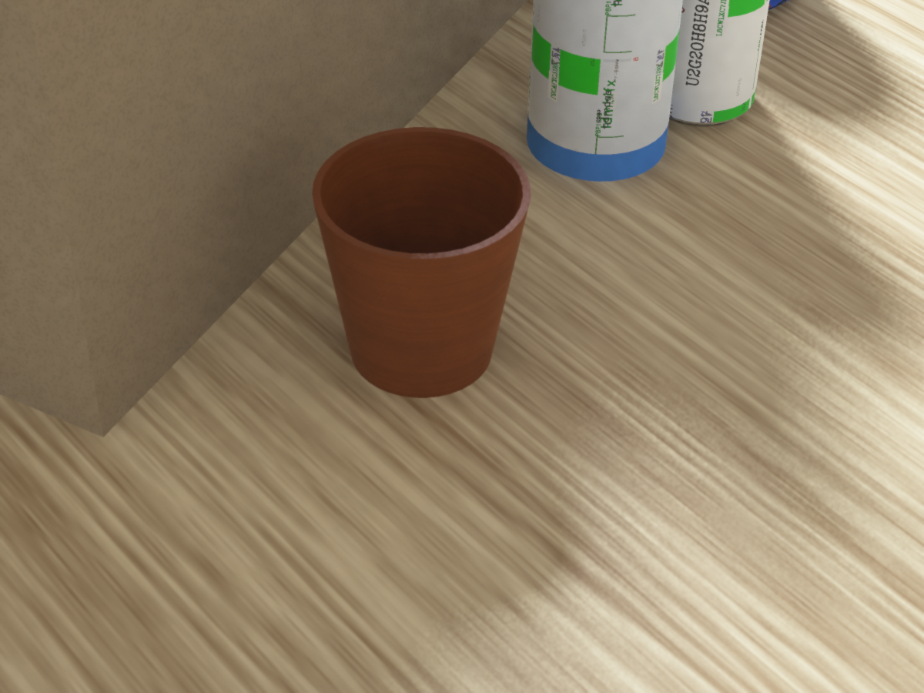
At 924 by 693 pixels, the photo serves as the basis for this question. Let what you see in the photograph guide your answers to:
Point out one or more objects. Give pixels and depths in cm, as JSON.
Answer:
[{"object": "cup", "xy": [421, 209], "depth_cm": 68.9}]

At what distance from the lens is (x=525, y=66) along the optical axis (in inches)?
33.51

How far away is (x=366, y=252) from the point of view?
24.32 inches

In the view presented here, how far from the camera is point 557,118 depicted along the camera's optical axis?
2.518 feet

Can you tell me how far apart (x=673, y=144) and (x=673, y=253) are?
0.266 ft

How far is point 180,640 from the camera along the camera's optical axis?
585 millimetres

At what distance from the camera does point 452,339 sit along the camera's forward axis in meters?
0.651

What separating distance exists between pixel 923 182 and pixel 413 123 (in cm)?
23.6

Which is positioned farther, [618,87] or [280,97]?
[618,87]

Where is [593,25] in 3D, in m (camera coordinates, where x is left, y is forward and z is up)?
(-0.055, 0.729, 0.135)

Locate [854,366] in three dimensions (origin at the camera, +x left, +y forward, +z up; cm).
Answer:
(-15.7, 69.3, -0.8)

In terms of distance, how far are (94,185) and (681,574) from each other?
0.245 m

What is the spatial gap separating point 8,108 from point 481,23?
0.338 m

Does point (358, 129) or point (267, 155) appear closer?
point (267, 155)

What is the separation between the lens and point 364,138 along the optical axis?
666 mm

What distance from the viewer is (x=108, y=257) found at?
61.9cm

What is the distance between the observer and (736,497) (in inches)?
25.13

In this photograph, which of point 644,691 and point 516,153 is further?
point 516,153
